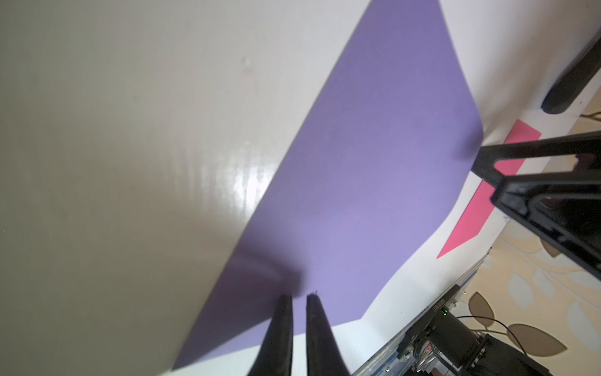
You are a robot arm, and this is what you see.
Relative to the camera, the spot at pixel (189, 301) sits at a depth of 0.069 meters.
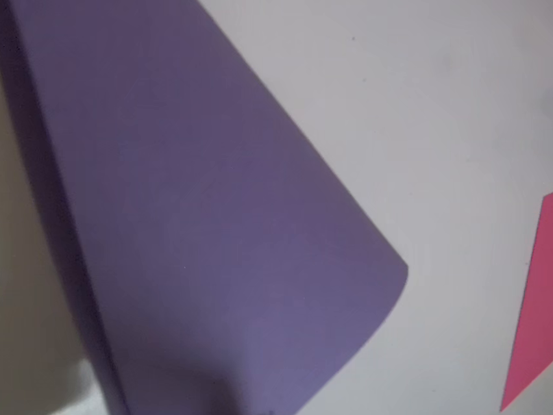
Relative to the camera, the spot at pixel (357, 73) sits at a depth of 0.143 meters.
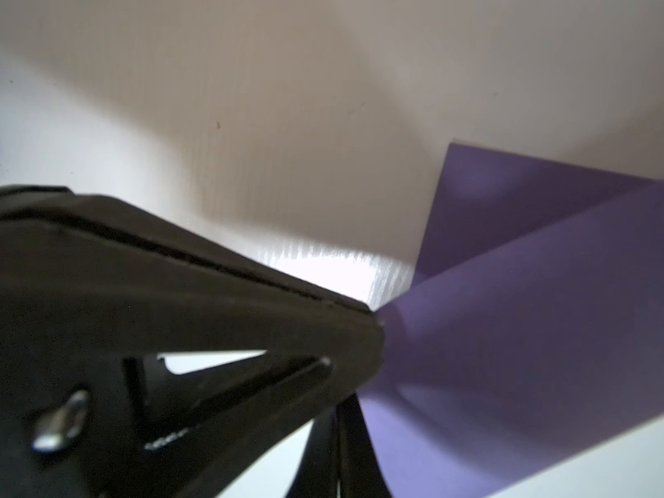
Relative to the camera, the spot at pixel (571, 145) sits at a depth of 0.076 meters.
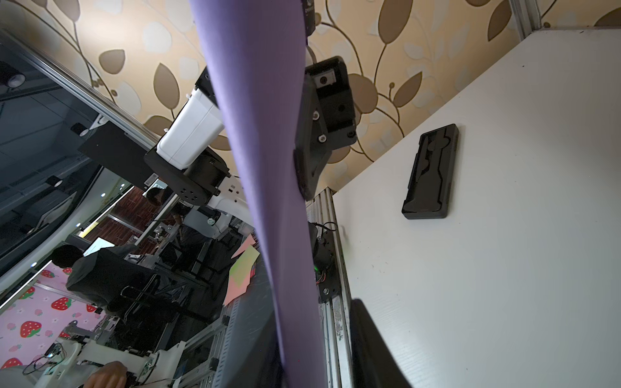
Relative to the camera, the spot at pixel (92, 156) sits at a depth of 0.781 meters.
